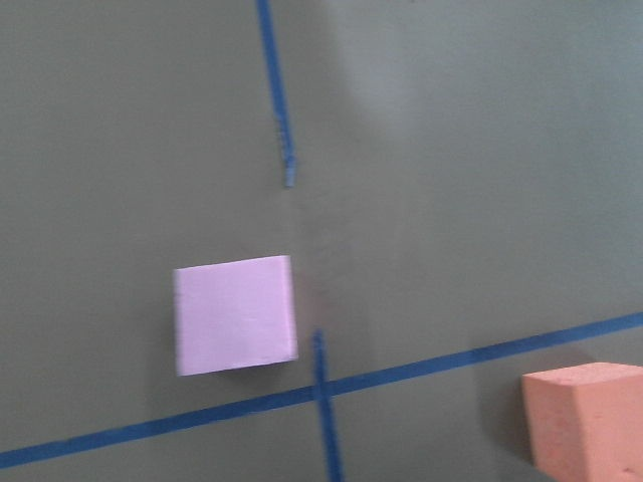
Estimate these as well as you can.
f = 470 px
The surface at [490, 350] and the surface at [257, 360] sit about seventeen centimetres from each other.
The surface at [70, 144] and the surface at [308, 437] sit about twenty-six centimetres from each other.
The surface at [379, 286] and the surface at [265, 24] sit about twenty-two centimetres from each other.
